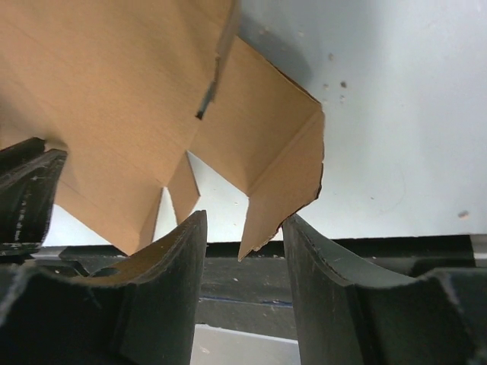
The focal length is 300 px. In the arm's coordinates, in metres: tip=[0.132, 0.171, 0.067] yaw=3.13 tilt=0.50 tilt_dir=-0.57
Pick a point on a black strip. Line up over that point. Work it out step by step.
Black strip: at (243, 266)
Spot straight below the gripper: (273, 166)
Error right in the image ≈ -0.024 m
Error up in the image ≈ -0.118 m
Image right, in the arm's axes = (cos(yaw), sin(yaw)) = (cos(3.13), sin(3.13)) = (-1.000, 0.012)
Image up, in the arm's axes = (-sin(yaw), cos(yaw)) = (-0.012, -1.000)
Move = error right × image right + error up × image up = -0.024 × (-1.000, 0.012) + (-0.118) × (-0.012, -1.000) = (0.025, 0.118) m
New position = tip + move = (0.132, 0.171) + (0.025, 0.118) = (0.157, 0.289) m
Distance to move = √(0.025² + 0.118²) = 0.121 m
Lined up before moving (within 0.02 m)? 0.121 ≥ 0.02, so no
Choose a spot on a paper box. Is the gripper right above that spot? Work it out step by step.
Paper box: at (115, 99)
Spot straight below the gripper: (273, 166)
Error right in the image ≈ -0.119 m
Error up in the image ≈ 0.024 m
Image right, in the arm's axes = (cos(yaw), sin(yaw)) = (cos(3.13), sin(3.13)) = (-1.000, 0.012)
Image up, in the arm's axes = (-sin(yaw), cos(yaw)) = (-0.012, -1.000)
Move = error right × image right + error up × image up = -0.119 × (-1.000, 0.012) + 0.024 × (-0.012, -1.000) = (0.119, -0.025) m
New position = tip + move = (0.132, 0.171) + (0.119, -0.025) = (0.251, 0.146) m
Distance to move = √(0.119² + (-0.025)²) = 0.122 m
Lined up (within 0.02 m)? 0.122 ≥ 0.02, so no
